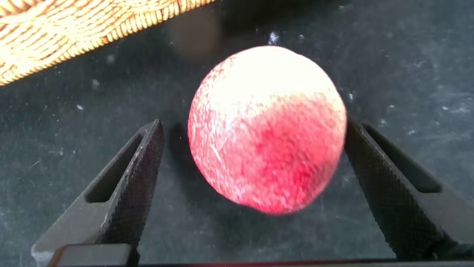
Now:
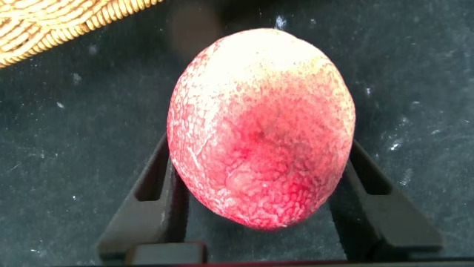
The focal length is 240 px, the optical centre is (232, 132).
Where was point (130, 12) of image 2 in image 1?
[145, 26]
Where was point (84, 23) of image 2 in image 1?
[105, 36]
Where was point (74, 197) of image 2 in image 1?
hidden
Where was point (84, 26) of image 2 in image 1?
[104, 38]
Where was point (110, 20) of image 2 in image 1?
[127, 33]
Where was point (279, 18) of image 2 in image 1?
[272, 33]
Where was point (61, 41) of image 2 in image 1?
[83, 51]
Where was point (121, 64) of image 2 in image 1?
[135, 72]
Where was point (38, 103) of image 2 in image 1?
[59, 105]
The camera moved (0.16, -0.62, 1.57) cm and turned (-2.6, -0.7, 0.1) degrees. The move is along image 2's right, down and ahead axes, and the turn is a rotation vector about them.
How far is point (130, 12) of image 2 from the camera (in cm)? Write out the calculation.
Match in image 1: (145, 26)
Lens distortion: small
With the camera's turn undone = (145, 26) rotated by (2.6, 0.7, -0.1) degrees = (146, 13)
Shift in x = 146 − 130 = 16 px
Pixels from centre = 146 − 232 = -86 px
Depth = (focal length × move right − pixels from centre × move ahead) / shift = (240 × 0.16 − (-86) × 1.57) / 16 = (38.4 − (-135.02)) / 16 = 173.42 / 16 = 10.8 cm
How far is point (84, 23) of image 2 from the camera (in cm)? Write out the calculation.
Match in image 1: (105, 36)
Lens distortion: small
With the camera's turn undone = (105, 36) rotated by (2.6, 0.7, -0.1) degrees = (106, 24)
Shift in x = 106 − 84 = 22 px
Pixels from centre = 106 − 232 = -126 px
Depth = (focal length × move right − pixels from centre × move ahead) / shift = (240 × 0.16 − (-126) × 1.57) / 22 = (38.4 − (-197.82)) / 22 = 236.22 / 22 = 10.7 cm
